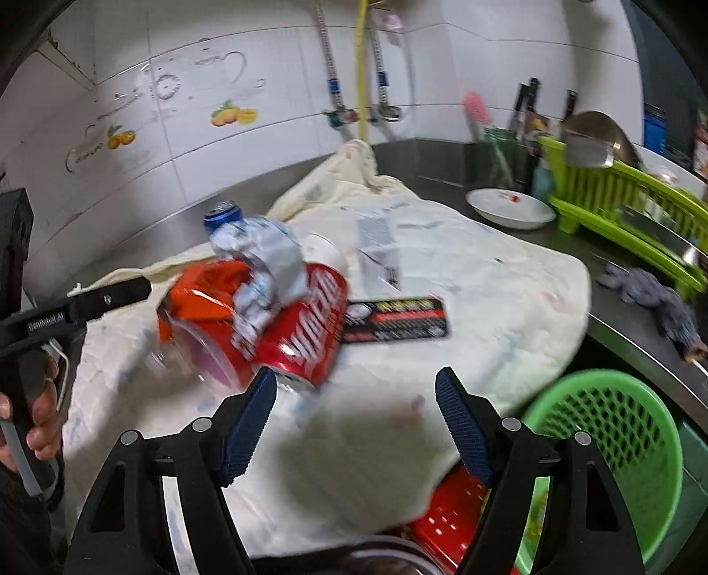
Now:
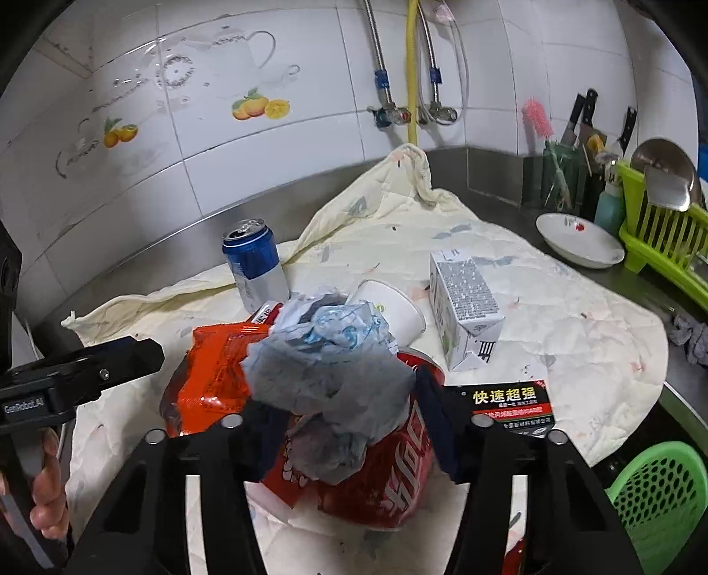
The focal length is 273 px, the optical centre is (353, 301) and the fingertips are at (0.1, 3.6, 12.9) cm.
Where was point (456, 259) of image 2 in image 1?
[374, 217]
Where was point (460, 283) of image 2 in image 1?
[369, 229]
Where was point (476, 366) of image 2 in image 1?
[389, 292]
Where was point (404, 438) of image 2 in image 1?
[309, 310]
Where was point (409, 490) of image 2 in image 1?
[314, 348]
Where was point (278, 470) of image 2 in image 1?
[228, 337]
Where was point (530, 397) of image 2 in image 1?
[426, 307]
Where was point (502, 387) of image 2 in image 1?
[403, 300]
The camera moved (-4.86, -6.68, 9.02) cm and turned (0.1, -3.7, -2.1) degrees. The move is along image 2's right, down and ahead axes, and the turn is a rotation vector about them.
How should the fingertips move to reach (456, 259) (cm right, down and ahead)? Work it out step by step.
Same point in image 1: (374, 217)
Lens distortion: too large to triangulate
Estimated depth ≈ 25.4 cm
Right of the camera ≈ 10.3 cm
Down from the camera ≈ -4.1 cm
From the fingertips = (right, down, depth) - fingertips = (10.3, -4.1, 25.4) - (0.1, 3.6, 12.9) = (10.2, -7.7, 12.5) cm
If I closed now, would that point be between the fingertips? no
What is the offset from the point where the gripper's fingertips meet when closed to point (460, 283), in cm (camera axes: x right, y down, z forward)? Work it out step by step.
Same point in image 1: (369, 229)
Lens distortion: too large to triangulate
Estimated depth ≈ 22.4 cm
Right of the camera ≈ 9.4 cm
Down from the camera ≈ -1.6 cm
From the fingertips = (right, down, depth) - fingertips = (9.4, -1.6, 22.4) - (0.1, 3.6, 12.9) = (9.3, -5.2, 9.5) cm
If I closed now, would that point be between the fingertips? no
